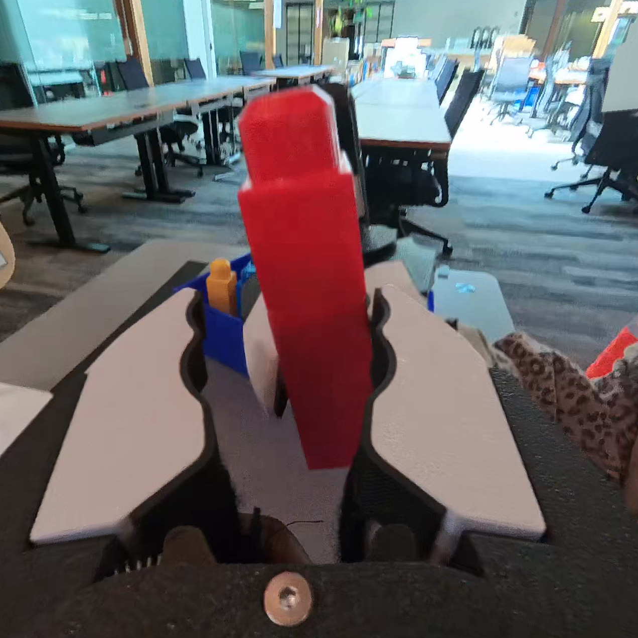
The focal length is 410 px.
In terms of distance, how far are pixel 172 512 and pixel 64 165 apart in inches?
206.94

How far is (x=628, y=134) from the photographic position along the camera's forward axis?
308.0 cm

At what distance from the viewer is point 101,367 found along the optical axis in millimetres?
89

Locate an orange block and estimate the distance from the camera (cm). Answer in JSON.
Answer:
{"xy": [222, 283], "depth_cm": 52.1}

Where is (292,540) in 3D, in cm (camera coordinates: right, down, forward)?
(-2.6, 19.6, 36.0)

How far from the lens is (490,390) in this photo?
0.290 ft

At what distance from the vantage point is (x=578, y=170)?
14.420 feet

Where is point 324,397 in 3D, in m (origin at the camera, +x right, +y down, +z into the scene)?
(0.001, 0.028, 0.144)

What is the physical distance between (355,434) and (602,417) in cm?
30.5

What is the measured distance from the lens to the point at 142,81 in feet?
12.012

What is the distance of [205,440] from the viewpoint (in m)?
0.074

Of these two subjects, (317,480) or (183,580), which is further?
(317,480)

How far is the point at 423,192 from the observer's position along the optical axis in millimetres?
2221

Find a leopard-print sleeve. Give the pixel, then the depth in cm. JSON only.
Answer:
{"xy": [635, 408], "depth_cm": 35.2}

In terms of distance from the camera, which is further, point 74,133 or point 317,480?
point 74,133

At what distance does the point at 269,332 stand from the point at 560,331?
6.865 ft

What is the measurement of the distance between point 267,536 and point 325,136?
355 mm

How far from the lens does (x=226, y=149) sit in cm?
454.5
